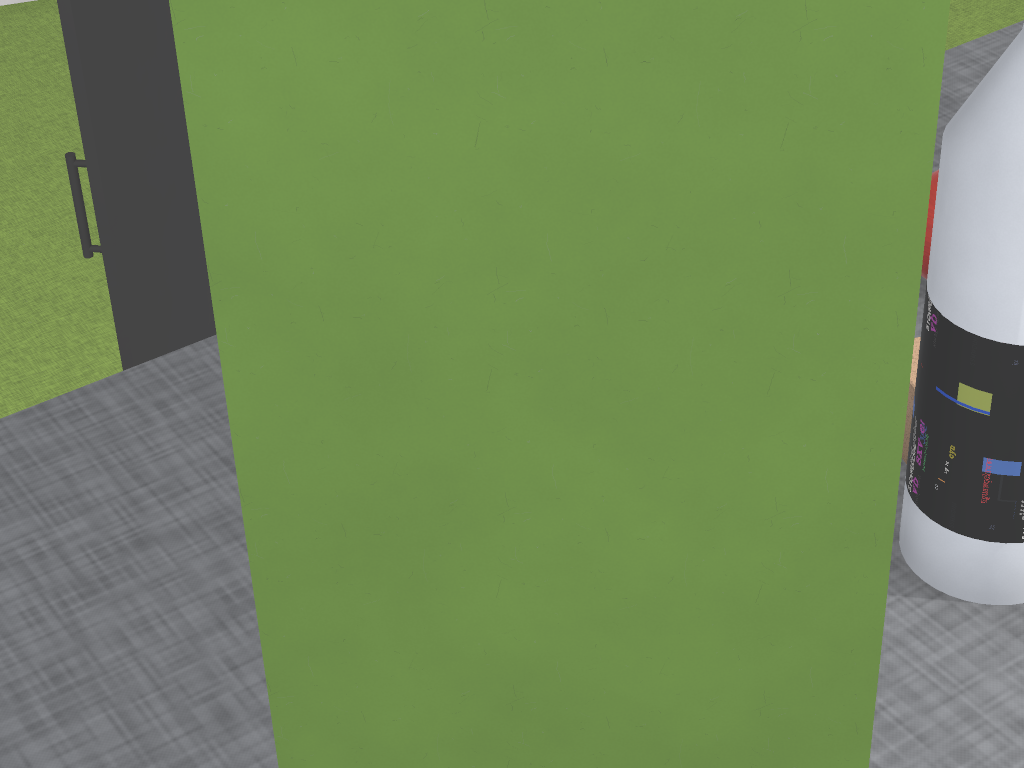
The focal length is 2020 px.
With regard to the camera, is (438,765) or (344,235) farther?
(438,765)

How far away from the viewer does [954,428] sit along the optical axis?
0.94 m

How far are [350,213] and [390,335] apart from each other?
1.74 inches

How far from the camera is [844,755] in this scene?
2.334 ft

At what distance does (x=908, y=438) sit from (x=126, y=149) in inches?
50.73

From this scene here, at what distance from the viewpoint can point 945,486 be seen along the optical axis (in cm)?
96.3

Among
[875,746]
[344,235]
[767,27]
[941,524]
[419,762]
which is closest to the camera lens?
[767,27]

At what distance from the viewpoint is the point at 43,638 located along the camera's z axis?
0.99m

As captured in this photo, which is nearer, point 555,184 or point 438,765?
point 555,184

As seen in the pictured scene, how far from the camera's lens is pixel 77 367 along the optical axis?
2.60 meters

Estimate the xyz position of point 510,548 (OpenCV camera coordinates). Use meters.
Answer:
(0.000, 0.054, 0.664)

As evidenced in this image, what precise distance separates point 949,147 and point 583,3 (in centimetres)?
37.7

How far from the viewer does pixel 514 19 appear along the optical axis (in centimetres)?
55.1

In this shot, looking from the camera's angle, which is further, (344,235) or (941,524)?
(941,524)

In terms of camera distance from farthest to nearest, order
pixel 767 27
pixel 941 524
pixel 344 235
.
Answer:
1. pixel 941 524
2. pixel 344 235
3. pixel 767 27

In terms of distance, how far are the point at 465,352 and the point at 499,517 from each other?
66 mm

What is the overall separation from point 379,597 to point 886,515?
17.0 centimetres

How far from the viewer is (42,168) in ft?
9.88

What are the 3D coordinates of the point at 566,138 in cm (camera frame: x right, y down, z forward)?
(1.5, -6.9, 57.2)

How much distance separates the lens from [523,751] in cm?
72.0

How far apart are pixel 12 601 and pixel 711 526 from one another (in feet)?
1.58

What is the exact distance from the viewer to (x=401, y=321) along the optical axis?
2.010 ft

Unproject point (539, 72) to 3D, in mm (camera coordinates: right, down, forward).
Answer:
(8, -86, 560)
